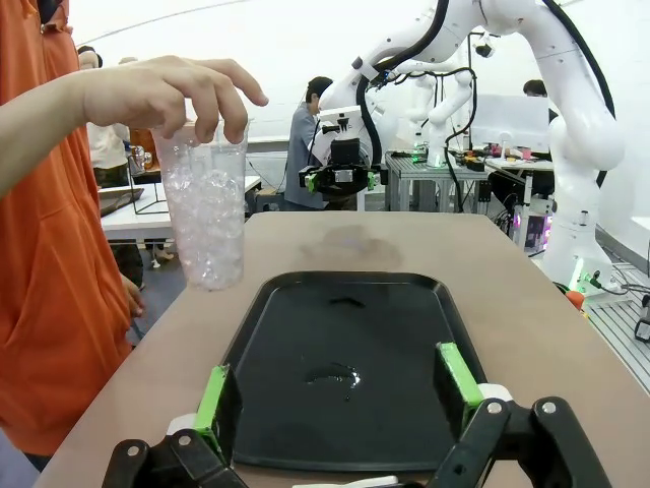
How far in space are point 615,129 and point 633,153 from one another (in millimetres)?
2504

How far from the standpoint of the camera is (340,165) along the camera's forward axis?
628 mm

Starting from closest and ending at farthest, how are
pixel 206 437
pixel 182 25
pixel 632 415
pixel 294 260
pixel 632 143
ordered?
1. pixel 206 437
2. pixel 632 415
3. pixel 294 260
4. pixel 632 143
5. pixel 182 25

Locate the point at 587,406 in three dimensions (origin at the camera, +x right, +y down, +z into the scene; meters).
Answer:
(0.256, 0.143, 0.290)

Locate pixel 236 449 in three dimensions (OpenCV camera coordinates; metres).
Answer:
(-0.082, 0.154, 0.270)

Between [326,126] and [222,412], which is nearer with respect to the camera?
[222,412]

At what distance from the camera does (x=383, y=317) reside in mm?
458

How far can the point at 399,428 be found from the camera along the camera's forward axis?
0.292 m

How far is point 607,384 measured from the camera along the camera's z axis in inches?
12.23

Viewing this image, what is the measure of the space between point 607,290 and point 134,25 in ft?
16.184

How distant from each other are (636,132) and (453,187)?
1673mm

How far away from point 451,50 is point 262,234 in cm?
54.2

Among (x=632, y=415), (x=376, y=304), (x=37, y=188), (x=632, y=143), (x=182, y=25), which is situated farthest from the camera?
(x=182, y=25)

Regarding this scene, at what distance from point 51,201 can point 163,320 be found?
21.3 cm

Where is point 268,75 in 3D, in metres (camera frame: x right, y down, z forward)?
(-0.751, -2.121, 3.705)

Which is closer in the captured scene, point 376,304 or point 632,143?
point 376,304

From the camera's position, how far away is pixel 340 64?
3.682m

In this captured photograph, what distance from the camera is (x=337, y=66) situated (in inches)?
145.37

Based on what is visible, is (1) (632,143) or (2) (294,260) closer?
(2) (294,260)

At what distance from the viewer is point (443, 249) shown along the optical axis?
65.6cm

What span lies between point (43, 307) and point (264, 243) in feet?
1.448

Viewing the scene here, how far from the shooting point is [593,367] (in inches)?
13.37

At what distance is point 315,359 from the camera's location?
0.384 metres
